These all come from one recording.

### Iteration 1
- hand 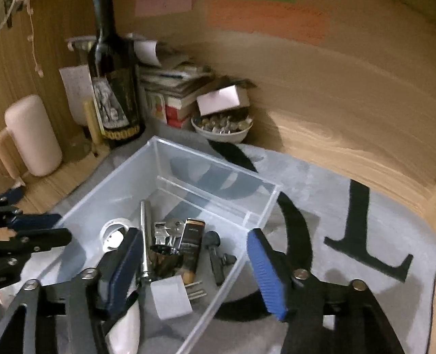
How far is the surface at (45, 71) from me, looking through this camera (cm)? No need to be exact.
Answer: roughly 27cm
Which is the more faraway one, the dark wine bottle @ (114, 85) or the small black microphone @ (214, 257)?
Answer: the dark wine bottle
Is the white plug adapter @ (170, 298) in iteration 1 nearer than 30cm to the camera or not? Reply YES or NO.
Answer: YES

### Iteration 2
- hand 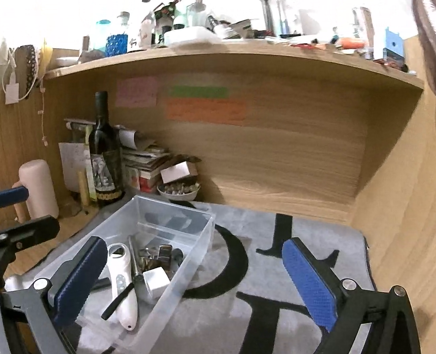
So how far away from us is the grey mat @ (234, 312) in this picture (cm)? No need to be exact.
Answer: roughly 25cm
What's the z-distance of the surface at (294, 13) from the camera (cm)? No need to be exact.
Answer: roughly 34cm
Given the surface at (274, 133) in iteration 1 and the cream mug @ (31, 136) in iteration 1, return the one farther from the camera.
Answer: the surface at (274, 133) in iteration 1
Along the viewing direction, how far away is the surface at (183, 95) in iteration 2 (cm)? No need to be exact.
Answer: roughly 51cm
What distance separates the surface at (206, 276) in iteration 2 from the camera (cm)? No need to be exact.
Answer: roughly 32cm
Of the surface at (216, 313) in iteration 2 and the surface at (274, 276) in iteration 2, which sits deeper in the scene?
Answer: the surface at (274, 276) in iteration 2
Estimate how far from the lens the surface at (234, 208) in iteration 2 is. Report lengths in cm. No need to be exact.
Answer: roughly 51cm
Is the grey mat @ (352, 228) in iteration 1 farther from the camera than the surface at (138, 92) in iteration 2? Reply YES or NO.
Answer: NO
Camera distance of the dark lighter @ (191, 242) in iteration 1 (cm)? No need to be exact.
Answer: roughly 22cm
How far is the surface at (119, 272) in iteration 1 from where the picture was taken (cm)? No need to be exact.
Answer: roughly 7cm
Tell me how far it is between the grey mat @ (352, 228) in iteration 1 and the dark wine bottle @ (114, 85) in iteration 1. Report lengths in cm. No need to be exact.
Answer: roughly 40cm
